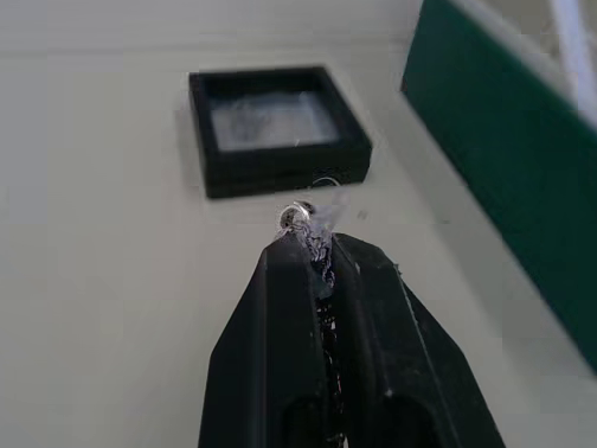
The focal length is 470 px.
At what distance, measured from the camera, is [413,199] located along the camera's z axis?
19.8cm

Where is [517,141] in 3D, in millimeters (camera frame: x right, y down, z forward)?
(79, -30, 170)

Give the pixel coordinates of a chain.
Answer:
(305, 221)

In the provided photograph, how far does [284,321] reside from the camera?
0.220 ft

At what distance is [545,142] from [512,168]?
0.063ft

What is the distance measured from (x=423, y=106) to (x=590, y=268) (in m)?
0.120

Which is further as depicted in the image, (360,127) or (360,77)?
(360,77)

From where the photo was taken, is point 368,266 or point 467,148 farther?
point 467,148

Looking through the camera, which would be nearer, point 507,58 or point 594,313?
point 594,313

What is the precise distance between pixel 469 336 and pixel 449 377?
0.320ft

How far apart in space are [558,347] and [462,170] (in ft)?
0.274

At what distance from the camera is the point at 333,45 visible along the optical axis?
291 mm

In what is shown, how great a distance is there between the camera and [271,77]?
22.8 cm

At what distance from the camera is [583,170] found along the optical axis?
5.60 inches

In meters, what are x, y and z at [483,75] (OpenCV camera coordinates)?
(0.073, -0.059, 0.185)

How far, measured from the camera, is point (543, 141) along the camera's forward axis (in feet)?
0.516

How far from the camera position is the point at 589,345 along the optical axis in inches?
5.80

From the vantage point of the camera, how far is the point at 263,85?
22.8 cm
